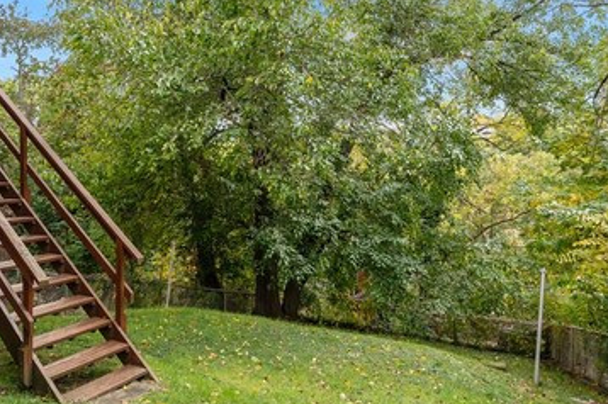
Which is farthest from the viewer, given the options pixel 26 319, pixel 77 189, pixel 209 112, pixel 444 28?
pixel 444 28

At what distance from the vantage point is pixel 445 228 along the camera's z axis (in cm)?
1223

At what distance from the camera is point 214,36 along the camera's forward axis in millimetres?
7084

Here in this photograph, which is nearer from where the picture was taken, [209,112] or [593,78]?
[209,112]

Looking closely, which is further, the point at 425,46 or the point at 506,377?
the point at 425,46

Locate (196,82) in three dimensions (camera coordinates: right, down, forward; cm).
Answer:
(-136, -152, 761)

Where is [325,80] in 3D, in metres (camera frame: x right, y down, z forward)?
(0.29, -1.63, 7.98)

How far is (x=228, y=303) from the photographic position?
12.7 metres

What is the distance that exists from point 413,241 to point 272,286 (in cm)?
285

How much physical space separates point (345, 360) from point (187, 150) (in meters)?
3.68

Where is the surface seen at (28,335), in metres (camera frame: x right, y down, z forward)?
(-2.11, 1.01, 4.72)

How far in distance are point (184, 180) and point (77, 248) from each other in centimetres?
318

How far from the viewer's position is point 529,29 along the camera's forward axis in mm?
10817

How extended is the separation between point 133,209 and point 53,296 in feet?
7.80

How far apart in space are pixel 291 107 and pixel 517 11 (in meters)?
5.60

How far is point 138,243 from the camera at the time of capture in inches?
455

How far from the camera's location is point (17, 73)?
17966 mm

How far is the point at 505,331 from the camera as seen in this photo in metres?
12.5

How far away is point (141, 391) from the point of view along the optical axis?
5.10 meters

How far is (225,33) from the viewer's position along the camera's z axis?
7045 millimetres

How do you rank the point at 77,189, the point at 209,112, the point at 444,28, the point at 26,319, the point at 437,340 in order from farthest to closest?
the point at 437,340 → the point at 444,28 → the point at 209,112 → the point at 77,189 → the point at 26,319

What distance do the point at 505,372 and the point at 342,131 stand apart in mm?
4517
